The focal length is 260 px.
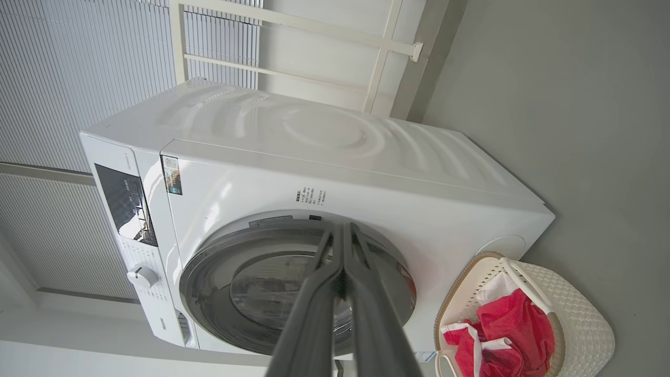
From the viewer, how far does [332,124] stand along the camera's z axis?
2.191 ft

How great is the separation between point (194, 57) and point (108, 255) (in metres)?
1.648

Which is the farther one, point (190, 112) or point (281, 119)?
point (281, 119)

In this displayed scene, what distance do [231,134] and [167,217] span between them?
193 millimetres

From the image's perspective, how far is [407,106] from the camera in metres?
1.196

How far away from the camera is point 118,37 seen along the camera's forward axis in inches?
46.75

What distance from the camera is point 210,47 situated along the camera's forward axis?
1.200m

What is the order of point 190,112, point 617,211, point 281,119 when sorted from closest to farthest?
point 617,211 → point 190,112 → point 281,119

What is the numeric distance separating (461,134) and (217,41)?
1.163 metres

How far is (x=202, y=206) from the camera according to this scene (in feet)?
1.473

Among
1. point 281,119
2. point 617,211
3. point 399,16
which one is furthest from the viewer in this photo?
point 399,16

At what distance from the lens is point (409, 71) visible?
121.9 centimetres

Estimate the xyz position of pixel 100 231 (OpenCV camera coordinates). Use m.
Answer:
(-1.626, 0.155, 1.751)

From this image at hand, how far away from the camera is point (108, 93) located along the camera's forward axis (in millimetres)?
1320

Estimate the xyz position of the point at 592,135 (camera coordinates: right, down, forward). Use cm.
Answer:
(47.8, -13.6, 45.5)

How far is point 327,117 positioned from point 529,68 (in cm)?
52.2

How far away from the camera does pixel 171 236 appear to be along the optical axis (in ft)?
1.606

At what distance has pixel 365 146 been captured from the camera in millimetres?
579

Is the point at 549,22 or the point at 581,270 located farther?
the point at 549,22

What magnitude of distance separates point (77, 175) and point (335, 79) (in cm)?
166.2

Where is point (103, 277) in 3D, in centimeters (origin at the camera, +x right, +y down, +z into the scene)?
(-180.5, 53.3, 197.1)

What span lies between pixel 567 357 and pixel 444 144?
53.7 centimetres

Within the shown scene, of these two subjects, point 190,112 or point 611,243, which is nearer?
point 611,243
